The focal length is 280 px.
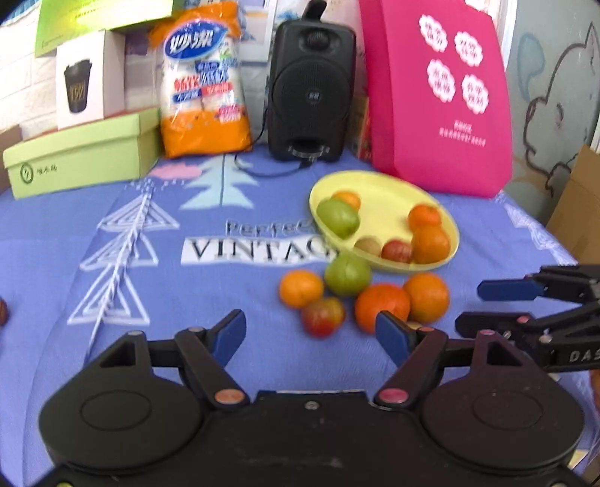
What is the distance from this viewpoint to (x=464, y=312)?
6.73 inches

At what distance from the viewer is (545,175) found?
2.566 feet

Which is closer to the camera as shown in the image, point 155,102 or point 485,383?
point 485,383

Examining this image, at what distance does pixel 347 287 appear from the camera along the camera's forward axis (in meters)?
0.211

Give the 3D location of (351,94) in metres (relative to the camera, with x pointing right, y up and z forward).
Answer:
(0.064, 0.234, 0.381)

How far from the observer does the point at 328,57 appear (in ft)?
1.116

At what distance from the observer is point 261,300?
0.218 m

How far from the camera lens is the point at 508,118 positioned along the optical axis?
16.01 inches

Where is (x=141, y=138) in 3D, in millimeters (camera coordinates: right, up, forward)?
(-232, 150, 315)

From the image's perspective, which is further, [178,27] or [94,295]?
[178,27]

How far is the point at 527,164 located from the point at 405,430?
1051mm

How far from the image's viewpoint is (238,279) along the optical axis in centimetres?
23.0

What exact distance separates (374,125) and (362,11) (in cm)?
22.3

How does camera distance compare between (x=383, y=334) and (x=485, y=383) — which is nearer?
(x=485, y=383)

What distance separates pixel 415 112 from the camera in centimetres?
35.3

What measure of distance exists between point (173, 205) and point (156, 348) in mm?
264

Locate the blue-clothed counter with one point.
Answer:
(113,337)

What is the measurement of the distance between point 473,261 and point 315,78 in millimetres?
328
